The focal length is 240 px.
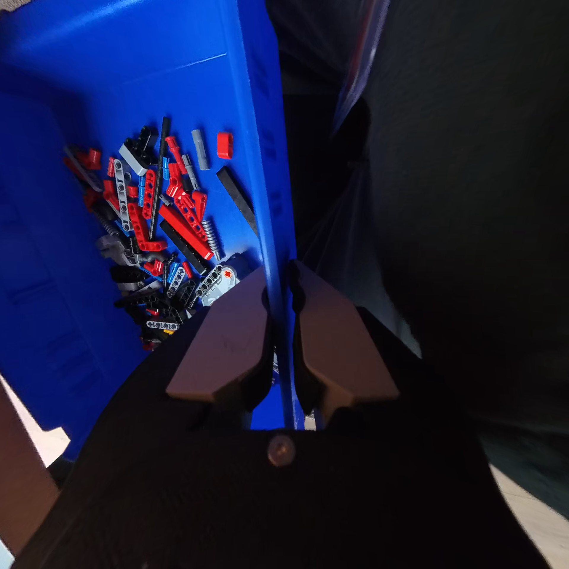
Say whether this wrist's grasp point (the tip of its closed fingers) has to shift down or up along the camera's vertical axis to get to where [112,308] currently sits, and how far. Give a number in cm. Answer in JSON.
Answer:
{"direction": "down", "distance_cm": 3.8}

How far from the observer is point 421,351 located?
4.54 inches

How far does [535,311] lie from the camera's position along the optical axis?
7.3cm

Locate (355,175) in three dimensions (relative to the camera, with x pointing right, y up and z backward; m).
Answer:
(0.050, 0.077, -0.168)

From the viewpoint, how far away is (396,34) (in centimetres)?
8.5

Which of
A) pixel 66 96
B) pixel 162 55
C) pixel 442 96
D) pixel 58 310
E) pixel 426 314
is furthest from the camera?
pixel 58 310

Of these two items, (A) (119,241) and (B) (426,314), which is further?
(A) (119,241)

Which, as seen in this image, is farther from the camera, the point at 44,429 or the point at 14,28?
the point at 44,429

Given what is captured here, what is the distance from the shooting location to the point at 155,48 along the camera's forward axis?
128 millimetres

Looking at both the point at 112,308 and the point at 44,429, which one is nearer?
the point at 44,429

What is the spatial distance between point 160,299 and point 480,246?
0.751 feet

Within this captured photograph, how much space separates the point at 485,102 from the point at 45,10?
18.7cm

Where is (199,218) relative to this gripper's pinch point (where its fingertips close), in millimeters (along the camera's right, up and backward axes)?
(-65, 35, -31)

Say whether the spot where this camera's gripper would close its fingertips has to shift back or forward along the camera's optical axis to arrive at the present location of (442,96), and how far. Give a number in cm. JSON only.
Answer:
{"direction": "back", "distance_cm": 7.6}

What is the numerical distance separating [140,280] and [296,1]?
0.743ft

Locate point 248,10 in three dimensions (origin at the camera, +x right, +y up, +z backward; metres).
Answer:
(-0.011, 0.081, -0.071)

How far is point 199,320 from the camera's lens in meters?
0.088

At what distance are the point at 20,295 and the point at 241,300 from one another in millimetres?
180

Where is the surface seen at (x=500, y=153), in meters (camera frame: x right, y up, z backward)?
(0.062, 0.038, -0.069)

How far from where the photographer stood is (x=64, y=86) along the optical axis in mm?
154

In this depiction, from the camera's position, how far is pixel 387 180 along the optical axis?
0.101 metres

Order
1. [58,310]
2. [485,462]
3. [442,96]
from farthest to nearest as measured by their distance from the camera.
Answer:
[58,310]
[442,96]
[485,462]

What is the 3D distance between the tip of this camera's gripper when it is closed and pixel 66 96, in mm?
189

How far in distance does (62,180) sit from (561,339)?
29.8 cm

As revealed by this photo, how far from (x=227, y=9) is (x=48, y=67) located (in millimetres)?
149

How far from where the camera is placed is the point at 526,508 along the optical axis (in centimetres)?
106.0

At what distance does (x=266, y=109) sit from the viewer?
88 mm
